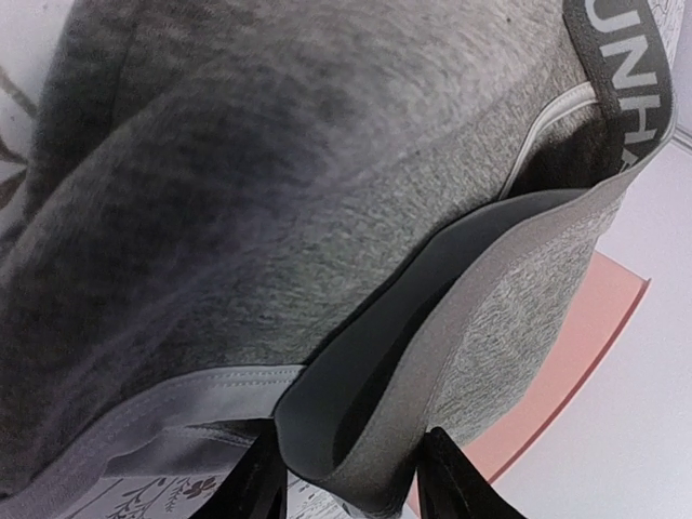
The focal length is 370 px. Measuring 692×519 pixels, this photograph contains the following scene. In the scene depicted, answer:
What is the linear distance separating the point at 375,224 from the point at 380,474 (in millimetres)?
55

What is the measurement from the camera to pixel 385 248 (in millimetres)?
87

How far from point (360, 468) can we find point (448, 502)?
0.023 metres

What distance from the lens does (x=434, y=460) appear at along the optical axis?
0.254 feet

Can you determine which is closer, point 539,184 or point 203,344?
point 203,344

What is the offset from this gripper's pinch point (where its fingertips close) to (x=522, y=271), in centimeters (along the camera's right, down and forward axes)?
(5.7, -4.7, 1.9)

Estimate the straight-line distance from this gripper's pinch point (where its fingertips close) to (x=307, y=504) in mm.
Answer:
189

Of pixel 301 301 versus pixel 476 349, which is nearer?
pixel 301 301

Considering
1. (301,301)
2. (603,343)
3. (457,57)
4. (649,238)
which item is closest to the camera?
(457,57)

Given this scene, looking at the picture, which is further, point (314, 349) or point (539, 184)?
point (539, 184)

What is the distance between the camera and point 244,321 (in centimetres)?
6.6

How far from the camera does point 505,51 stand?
0.178ft

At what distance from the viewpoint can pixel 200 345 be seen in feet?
0.201

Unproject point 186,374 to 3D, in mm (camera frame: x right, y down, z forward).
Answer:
(-30, 22, 62)

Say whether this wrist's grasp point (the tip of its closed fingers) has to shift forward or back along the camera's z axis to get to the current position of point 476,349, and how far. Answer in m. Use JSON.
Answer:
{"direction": "forward", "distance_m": 0.026}

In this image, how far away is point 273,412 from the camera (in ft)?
0.299

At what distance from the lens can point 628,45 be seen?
0.263ft

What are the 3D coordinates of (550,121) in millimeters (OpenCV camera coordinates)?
(67, -44, 103)

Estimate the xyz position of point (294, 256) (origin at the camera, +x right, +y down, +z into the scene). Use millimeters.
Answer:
(-10, 0, 66)

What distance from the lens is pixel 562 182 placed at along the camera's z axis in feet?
0.395

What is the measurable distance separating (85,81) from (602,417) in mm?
603

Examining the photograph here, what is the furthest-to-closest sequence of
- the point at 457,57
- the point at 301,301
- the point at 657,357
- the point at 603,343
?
the point at 657,357, the point at 603,343, the point at 301,301, the point at 457,57

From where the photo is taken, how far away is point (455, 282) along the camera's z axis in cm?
8.0

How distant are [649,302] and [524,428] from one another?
38.1 centimetres

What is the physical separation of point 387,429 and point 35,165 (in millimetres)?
75

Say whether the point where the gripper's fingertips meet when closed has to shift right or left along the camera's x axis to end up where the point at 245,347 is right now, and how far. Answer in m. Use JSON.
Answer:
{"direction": "left", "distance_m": 0.022}

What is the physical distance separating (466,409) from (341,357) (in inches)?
3.13
